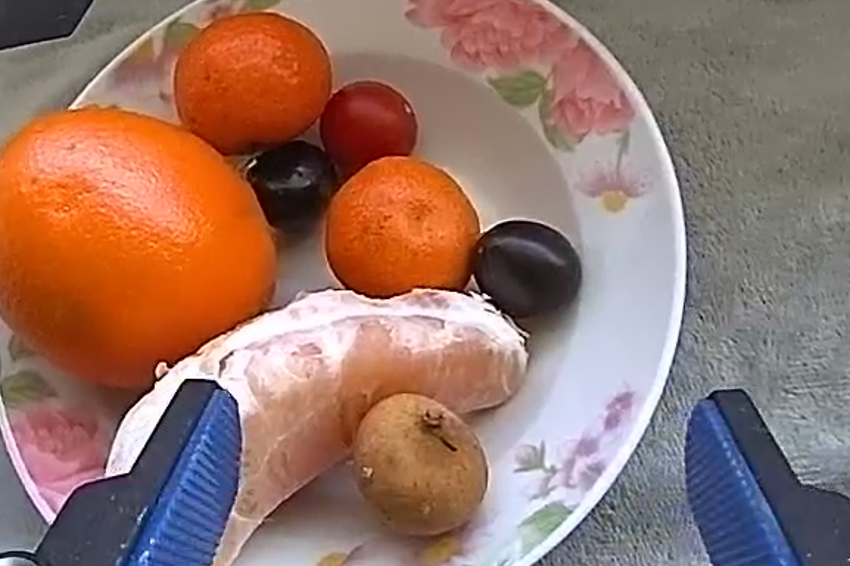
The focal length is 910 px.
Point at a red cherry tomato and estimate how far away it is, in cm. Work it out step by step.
Position in the image: (363, 123)
Endpoints: (320, 139), (410, 108)
Span in the image = √((410 - 320)² + (139 - 108)²) = 95 px
Real span ≈ 2.5 cm
Distance from the camera = focal length · real span / span in the image = 910 · 2.5 / 95 = 23.9 cm
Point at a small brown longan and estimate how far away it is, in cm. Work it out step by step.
Position in the image: (420, 467)
Endpoints: (375, 509), (463, 421)
Span in the image = √((463 - 375)² + (509 - 421)²) = 124 px
Real span ≈ 2.5 cm
Distance from the camera = focal length · real span / span in the image = 910 · 2.5 / 124 = 18.3 cm
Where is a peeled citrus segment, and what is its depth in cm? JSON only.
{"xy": [305, 369], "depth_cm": 17.2}
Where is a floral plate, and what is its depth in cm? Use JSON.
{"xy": [526, 109], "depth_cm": 22.9}
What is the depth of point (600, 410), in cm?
18.4
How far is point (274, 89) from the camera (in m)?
0.219
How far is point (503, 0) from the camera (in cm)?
23.3
